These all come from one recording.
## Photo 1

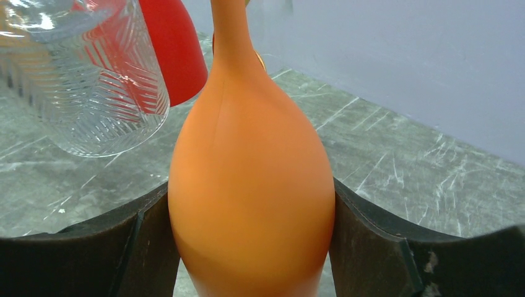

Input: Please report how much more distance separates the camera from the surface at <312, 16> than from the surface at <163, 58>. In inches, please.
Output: Roughly 10in
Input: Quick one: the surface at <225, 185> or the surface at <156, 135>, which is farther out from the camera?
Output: The surface at <156, 135>
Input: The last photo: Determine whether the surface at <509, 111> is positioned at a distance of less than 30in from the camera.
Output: Yes
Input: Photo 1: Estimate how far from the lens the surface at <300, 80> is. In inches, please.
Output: Roughly 21in
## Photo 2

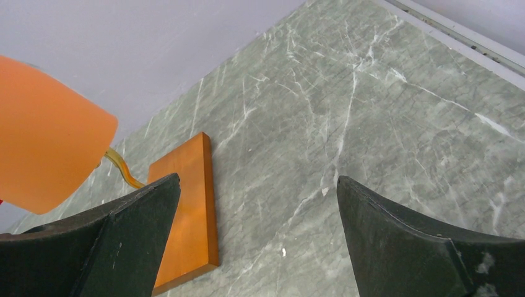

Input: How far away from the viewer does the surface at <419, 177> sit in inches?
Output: Roughly 9in
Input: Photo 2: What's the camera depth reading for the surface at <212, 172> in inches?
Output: Roughly 16in
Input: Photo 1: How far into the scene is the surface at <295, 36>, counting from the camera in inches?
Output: Roughly 20in
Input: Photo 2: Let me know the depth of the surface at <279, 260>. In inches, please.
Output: Roughly 11in
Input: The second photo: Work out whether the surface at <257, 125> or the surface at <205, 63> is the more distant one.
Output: The surface at <205, 63>
